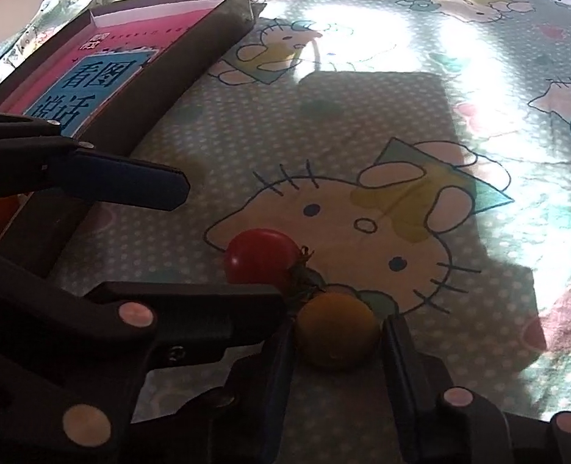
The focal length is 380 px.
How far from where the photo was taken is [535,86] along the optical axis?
18.0 cm

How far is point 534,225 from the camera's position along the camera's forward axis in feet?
0.417

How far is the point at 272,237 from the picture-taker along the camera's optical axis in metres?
0.130

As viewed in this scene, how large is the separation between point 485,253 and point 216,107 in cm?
16.4

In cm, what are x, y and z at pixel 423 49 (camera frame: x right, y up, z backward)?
(8.9, 12.5, -21.9)

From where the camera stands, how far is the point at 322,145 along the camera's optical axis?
0.176 m

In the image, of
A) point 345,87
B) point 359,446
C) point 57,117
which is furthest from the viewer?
point 57,117

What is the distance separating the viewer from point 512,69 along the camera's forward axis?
19.5 centimetres

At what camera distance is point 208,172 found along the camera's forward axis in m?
0.179

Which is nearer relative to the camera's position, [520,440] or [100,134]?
[520,440]

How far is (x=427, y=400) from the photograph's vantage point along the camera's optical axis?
0.233 ft

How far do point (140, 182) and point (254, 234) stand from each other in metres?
0.049

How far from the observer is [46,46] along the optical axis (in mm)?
301

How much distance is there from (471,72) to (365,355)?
0.187 metres

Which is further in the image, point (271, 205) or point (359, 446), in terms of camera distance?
point (271, 205)

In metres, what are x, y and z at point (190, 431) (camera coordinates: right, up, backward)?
(-0.020, -0.039, -0.065)

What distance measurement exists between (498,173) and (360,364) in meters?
0.106

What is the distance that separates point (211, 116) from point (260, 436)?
0.177 metres

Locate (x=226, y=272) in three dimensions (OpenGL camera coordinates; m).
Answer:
(-0.021, -0.015, -0.134)

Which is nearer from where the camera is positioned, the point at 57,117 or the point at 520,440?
the point at 520,440

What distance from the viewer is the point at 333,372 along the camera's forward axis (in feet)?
0.372

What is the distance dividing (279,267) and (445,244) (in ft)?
0.209

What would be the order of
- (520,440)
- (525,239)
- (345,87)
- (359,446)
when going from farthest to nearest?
1. (345,87)
2. (525,239)
3. (359,446)
4. (520,440)
